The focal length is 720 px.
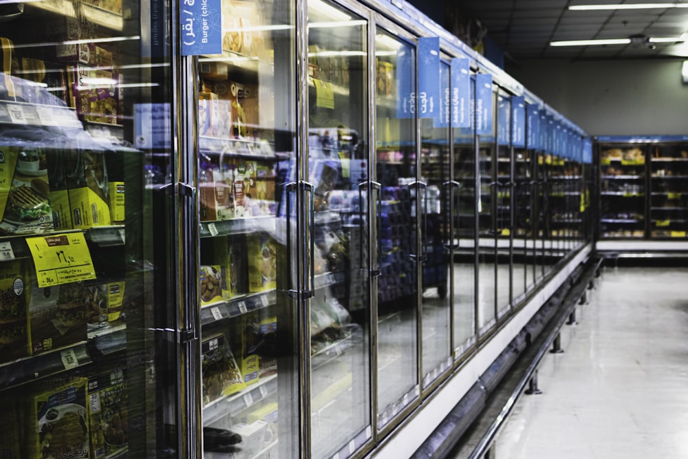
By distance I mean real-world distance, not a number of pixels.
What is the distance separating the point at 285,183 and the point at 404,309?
1.60 meters

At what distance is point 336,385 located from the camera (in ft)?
9.99

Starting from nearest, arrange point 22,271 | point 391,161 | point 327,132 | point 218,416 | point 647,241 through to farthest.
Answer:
point 22,271, point 218,416, point 327,132, point 391,161, point 647,241

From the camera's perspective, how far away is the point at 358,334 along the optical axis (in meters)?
3.20

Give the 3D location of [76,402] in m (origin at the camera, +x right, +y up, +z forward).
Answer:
(-0.69, -0.45, 1.87)

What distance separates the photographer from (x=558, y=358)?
7.00 meters

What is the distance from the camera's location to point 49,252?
1.67 m

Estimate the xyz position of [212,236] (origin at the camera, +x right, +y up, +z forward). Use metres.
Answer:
(-0.41, -0.02, 2.27)

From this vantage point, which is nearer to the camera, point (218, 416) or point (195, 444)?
point (195, 444)

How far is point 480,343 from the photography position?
502cm

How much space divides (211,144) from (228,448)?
38.1 inches

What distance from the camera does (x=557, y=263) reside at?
32.5ft

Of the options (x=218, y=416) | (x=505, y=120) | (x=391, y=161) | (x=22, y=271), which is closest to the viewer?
(x=22, y=271)

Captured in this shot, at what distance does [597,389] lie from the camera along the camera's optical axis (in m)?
5.87

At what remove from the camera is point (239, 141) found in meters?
2.41

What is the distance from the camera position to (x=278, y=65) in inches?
98.1

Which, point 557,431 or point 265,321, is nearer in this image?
point 265,321

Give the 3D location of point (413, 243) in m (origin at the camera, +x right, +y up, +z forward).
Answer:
(0.37, -0.08, 3.84)

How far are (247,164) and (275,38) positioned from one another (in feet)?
1.47

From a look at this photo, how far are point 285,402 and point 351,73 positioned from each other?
142 centimetres

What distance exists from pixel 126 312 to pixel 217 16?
767mm

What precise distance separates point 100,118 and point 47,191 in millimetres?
226

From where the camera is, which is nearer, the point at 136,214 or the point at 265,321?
the point at 136,214
